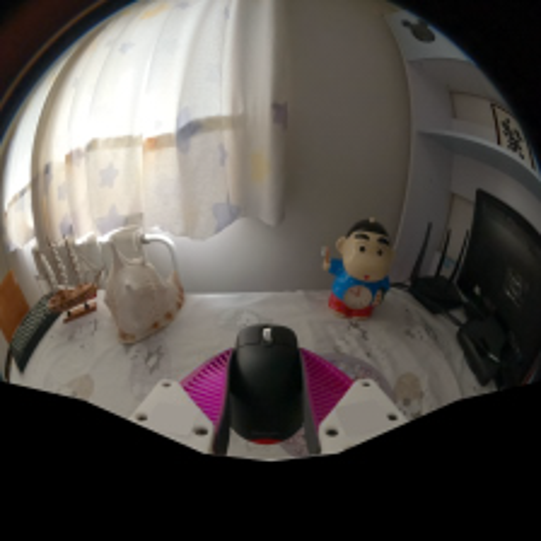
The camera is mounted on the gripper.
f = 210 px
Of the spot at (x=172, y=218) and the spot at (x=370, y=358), the spot at (x=172, y=218) is higher.
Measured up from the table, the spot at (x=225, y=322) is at 0 mm.
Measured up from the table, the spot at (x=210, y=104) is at 476 mm.
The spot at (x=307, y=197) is 198 mm above the table.
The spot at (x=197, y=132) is 395 mm above the table.
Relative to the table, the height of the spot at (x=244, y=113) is 465 mm.
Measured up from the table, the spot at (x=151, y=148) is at 371 mm.
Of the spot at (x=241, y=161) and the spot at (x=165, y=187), the spot at (x=241, y=161) is higher.
